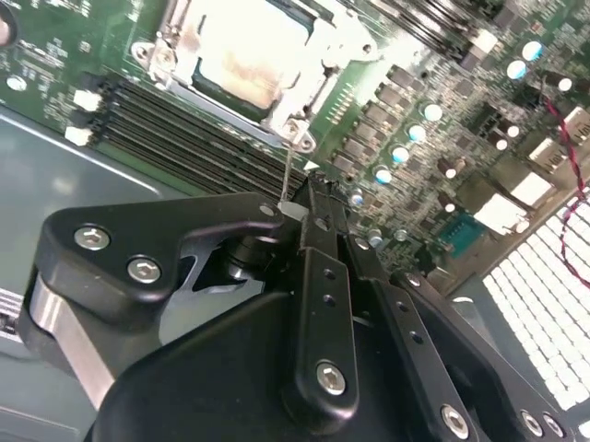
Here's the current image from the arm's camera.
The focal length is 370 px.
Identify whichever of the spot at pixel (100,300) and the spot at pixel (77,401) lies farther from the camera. The spot at pixel (77,401).
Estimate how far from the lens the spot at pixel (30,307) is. About 7 centimeters.
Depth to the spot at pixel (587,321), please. About 14 centimeters.
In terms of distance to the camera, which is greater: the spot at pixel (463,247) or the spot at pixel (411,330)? The spot at pixel (463,247).
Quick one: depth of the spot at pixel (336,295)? About 9 centimeters.
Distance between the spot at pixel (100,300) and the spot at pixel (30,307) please About 2 centimeters.
